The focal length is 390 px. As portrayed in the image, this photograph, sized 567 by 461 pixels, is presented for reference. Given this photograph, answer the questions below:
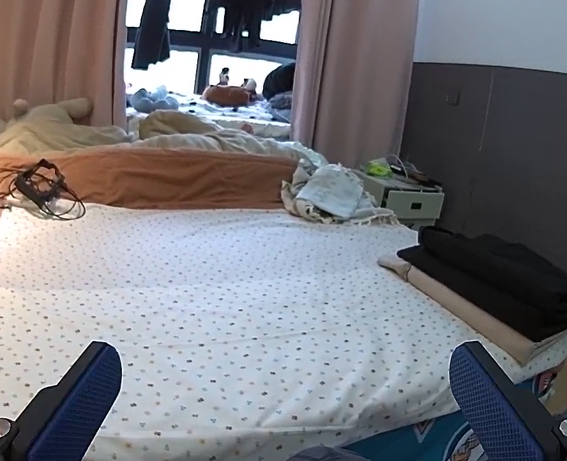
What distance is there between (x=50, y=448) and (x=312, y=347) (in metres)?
0.527

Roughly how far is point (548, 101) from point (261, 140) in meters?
1.300

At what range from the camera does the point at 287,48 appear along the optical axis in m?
2.867

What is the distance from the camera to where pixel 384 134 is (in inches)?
89.07

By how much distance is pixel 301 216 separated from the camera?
117.5 centimetres

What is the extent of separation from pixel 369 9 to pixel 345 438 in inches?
84.47

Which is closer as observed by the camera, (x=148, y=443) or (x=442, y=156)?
(x=148, y=443)

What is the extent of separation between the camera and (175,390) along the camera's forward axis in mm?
444

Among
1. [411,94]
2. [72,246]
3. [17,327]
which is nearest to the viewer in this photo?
[17,327]

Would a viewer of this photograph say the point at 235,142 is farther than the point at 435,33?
No

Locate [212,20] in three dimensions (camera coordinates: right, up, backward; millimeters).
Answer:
(-521, 1554, -2566)

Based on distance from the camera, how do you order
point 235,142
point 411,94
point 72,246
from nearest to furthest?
point 72,246, point 235,142, point 411,94

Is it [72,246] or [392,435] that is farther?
[72,246]

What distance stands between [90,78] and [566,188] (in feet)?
7.324

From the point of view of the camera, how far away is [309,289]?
2.464 feet

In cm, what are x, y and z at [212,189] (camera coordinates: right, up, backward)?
(-22.7, 12.9, -123.2)

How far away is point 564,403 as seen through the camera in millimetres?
973

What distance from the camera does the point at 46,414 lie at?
73 mm

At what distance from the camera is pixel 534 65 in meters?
1.450

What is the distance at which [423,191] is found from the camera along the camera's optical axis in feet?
6.408

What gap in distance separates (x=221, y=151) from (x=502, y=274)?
0.987m

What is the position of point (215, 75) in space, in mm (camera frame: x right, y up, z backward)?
(-511, 1162, -2751)

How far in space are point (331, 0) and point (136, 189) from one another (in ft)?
4.884
